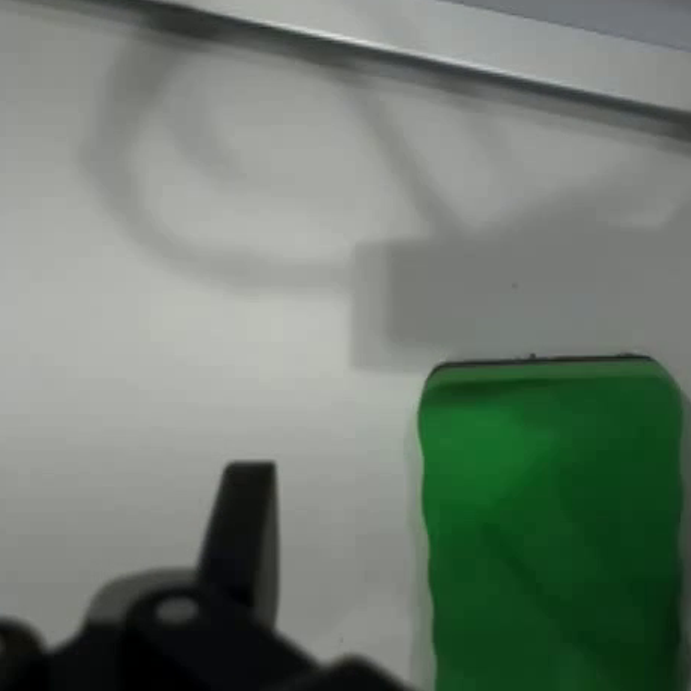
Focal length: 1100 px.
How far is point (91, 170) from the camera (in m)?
0.249
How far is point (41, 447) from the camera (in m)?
0.267
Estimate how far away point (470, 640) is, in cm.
24.8
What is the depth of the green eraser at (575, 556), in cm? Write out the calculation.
True size ~ 5.4 cm
Endpoints: (428, 563), (677, 552)
Size in the image = sqrt((677 - 428)**2 + (563 - 552)**2) = 249 px
Depth = focal length * true size / size in the image = 1100 * 5.4 / 249 = 23.9 cm
